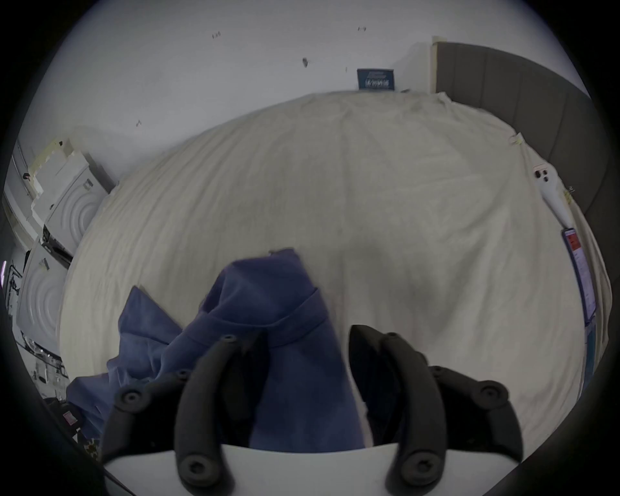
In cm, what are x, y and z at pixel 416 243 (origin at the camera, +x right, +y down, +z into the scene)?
(9.9, -0.4, 15.3)

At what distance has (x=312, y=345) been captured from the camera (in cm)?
12.6

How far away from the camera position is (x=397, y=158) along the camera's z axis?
225mm

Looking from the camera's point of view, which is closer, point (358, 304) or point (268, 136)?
point (358, 304)

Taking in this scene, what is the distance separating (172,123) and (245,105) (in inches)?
17.21

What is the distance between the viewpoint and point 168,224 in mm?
246

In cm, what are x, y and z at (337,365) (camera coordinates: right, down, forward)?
(2.0, 8.6, 11.7)

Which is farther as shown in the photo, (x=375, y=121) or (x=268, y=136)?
(x=268, y=136)

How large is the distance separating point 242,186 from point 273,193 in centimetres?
6.4

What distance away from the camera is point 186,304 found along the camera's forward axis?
16.2cm

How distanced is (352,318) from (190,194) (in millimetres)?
330

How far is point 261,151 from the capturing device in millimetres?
313

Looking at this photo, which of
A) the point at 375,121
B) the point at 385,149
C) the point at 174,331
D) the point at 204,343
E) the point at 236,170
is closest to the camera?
the point at 204,343

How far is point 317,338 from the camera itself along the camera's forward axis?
129 mm

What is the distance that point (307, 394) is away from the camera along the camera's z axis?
0.104 metres

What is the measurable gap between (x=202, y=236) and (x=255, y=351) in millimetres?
176

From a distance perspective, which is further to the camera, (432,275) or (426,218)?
(426,218)

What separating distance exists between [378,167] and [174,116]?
42.43 inches

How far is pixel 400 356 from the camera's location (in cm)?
6.6

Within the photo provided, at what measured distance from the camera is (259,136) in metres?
0.372

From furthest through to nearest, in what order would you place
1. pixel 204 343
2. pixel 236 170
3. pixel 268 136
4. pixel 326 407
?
pixel 268 136 > pixel 236 170 > pixel 204 343 > pixel 326 407

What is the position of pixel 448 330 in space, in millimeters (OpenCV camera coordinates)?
(109, 65, 108)

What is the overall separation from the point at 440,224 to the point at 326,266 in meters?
0.125
